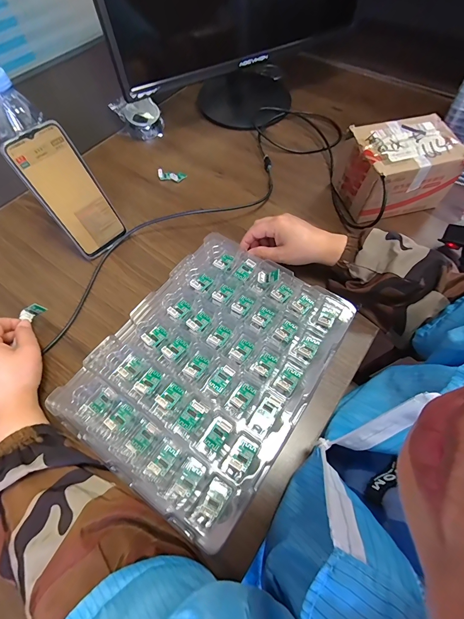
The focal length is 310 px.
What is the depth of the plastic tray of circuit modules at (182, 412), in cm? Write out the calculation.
Endpoints: (322, 288), (137, 494)
Physical size ≈ 30.1 cm
Size in pixels = √((322 - 137)² + (494 - 288)²) = 277 px
Depth = focal length · physical size / size in pixels = 310 · 30.1 / 277 = 33.7 cm
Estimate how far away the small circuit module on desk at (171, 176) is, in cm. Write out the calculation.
Endpoints: (157, 171), (186, 177)
Physical size ≈ 5.3 cm
Size in pixels = √((186 - 157)² + (177 - 171)²) = 30 px
Depth = focal length · physical size / size in pixels = 310 · 5.3 / 30 = 54.8 cm
